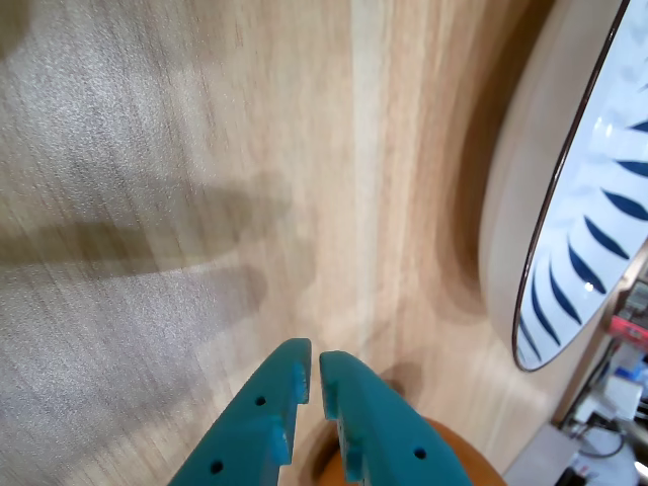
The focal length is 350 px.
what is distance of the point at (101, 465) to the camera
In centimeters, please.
13.0 centimeters
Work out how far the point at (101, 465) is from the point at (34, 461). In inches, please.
0.9 inches
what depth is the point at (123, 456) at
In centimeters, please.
13.4 centimeters
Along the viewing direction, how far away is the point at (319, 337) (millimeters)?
174 millimeters
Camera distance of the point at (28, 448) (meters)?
0.112 meters
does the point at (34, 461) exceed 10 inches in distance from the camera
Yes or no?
no
